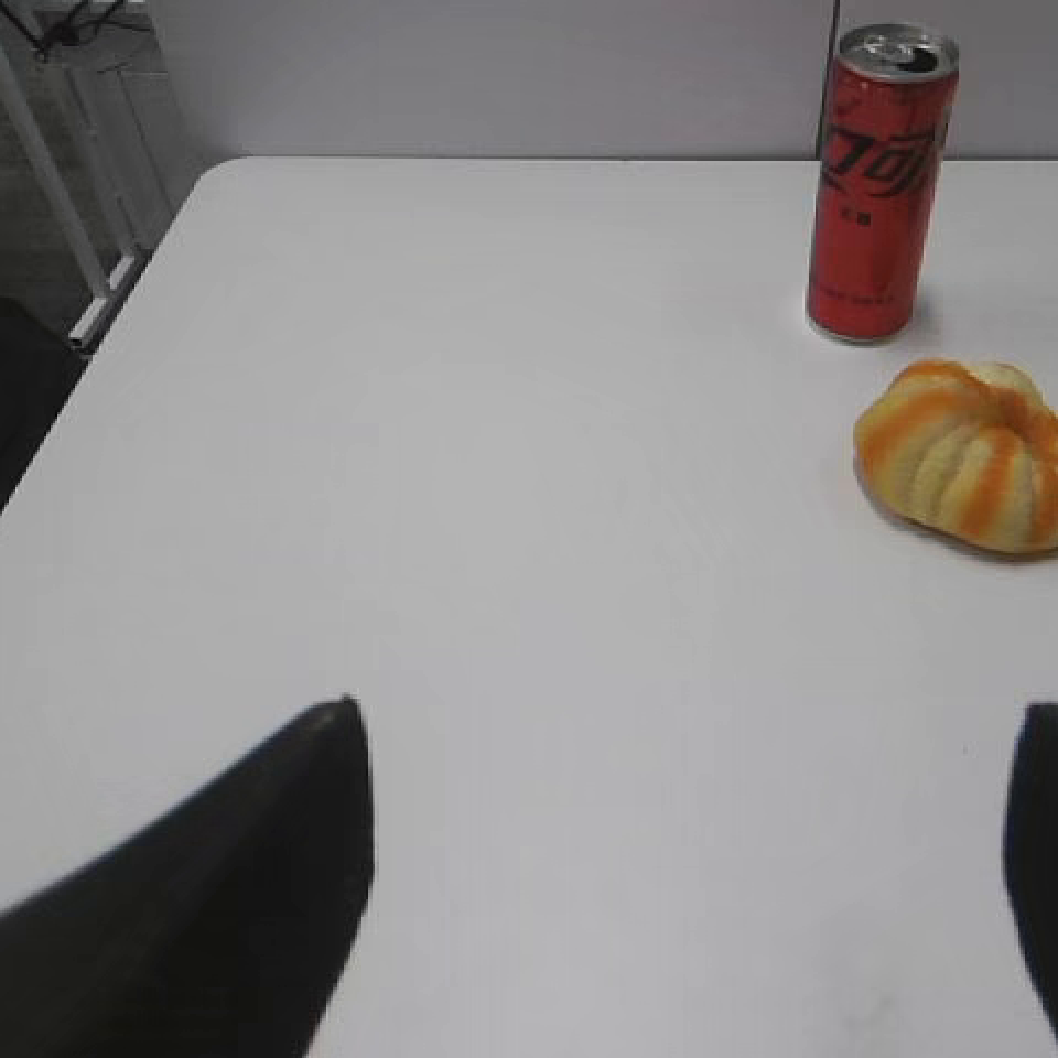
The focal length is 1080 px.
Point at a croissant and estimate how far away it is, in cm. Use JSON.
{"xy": [962, 450], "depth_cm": 44.4}
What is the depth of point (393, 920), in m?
0.350
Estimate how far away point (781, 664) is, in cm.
41.7
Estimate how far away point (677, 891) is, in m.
0.355
